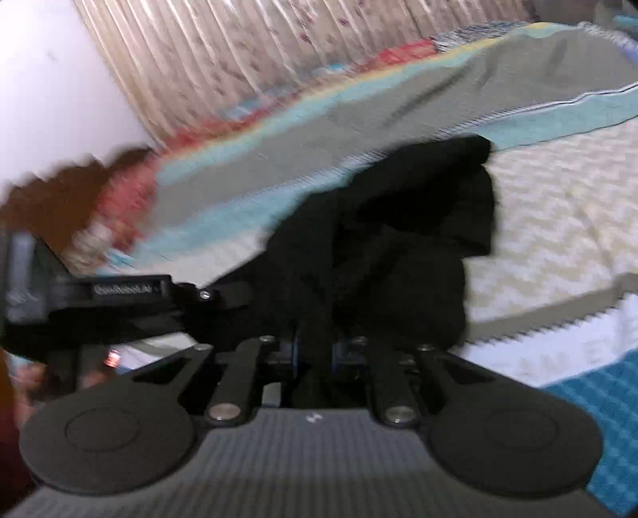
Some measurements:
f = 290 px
| nearer to lens (the patterned curtain at <247, 52> / the surface at <310, 155>) | The surface at <310, 155> |
| the surface at <184, 62> depth (from camera) | 109.4cm |
| the surface at <128, 196> distance to camera | 91.5cm |
| farther object (the surface at <378, 40> | the surface at <552, 378>) | The surface at <378, 40> |
